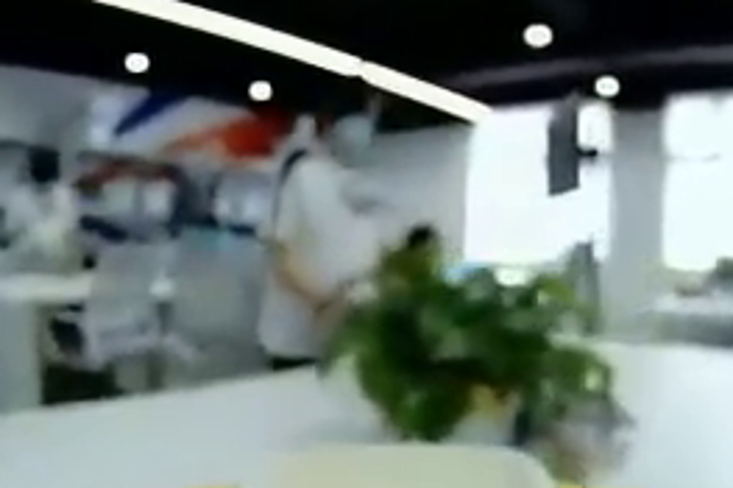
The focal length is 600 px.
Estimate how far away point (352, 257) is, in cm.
158.3
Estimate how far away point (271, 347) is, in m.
1.563
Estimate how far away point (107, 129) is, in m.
5.000
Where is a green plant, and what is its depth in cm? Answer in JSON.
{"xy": [441, 347], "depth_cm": 67.3}
